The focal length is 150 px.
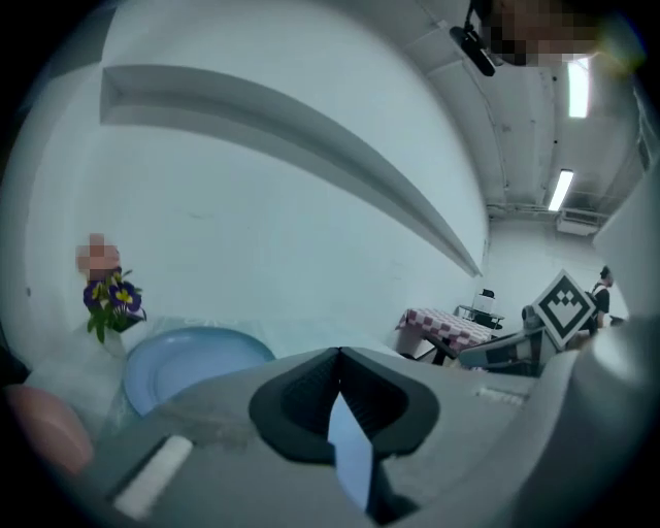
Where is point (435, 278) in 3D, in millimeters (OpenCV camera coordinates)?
(1009, 118, 1377)

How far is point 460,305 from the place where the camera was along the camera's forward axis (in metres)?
2.21

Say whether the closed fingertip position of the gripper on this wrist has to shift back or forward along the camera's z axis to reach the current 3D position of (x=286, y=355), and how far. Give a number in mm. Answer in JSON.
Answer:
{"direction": "forward", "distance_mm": 205}

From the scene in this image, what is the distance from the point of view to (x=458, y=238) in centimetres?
124.6

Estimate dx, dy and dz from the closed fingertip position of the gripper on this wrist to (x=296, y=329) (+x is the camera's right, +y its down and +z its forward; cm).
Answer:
(-12.1, 13.7, 33.7)

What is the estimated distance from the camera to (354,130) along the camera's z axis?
465 millimetres

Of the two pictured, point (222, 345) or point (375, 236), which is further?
point (375, 236)

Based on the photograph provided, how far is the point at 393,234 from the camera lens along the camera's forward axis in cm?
90.2

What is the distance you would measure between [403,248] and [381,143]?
64.9 cm

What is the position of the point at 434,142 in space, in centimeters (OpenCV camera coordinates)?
(73.1, -90.4, 82.7)

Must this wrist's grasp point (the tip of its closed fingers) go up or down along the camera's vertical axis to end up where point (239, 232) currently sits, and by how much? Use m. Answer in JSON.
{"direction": "up", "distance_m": 0.170}

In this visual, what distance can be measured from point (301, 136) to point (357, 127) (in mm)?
224

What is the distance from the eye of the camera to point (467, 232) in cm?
143.0

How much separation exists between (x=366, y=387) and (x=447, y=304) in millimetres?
2256

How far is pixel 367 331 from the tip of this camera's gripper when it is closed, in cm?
89.8

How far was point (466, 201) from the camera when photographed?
134.0 cm

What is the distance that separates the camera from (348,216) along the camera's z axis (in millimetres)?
701

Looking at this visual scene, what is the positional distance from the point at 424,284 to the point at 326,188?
1139 millimetres

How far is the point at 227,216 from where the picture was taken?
0.44m

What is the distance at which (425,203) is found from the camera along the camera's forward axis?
33.91 inches

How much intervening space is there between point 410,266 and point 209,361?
3.870ft

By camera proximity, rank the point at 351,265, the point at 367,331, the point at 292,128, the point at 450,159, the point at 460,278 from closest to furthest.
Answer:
the point at 292,128 < the point at 351,265 < the point at 367,331 < the point at 450,159 < the point at 460,278

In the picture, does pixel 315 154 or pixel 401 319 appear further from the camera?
pixel 401 319

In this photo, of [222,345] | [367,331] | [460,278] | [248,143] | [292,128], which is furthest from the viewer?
[460,278]

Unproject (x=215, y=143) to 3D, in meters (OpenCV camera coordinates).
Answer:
(-0.400, -0.416, 0.363)

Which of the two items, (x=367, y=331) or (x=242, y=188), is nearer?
(x=242, y=188)

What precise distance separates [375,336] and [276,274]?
0.78 metres
